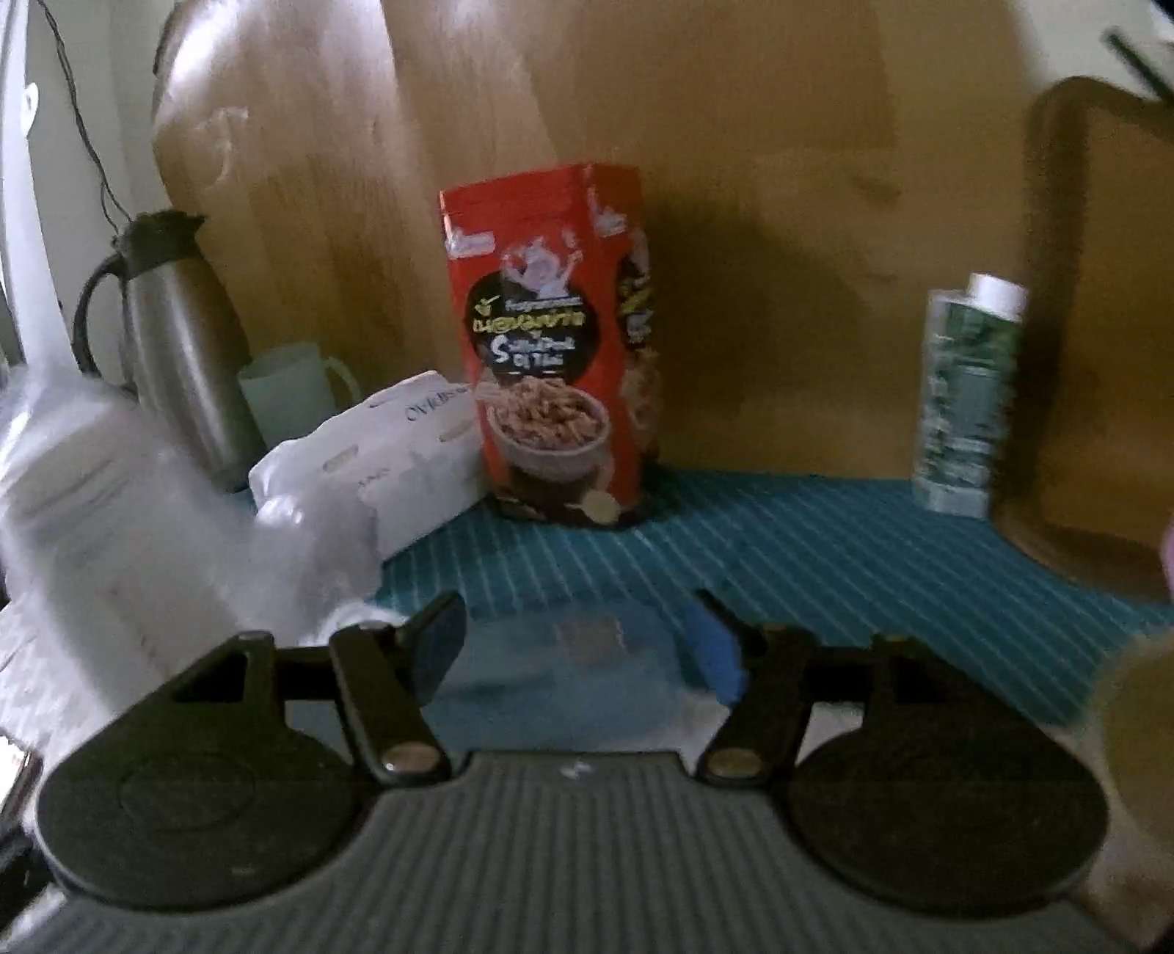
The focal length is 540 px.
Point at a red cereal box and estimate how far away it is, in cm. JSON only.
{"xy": [548, 253], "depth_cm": 23.5}
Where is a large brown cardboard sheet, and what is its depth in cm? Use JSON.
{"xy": [829, 157], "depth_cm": 24.2}
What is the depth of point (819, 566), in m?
0.23
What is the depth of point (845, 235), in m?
0.26
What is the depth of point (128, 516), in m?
0.12
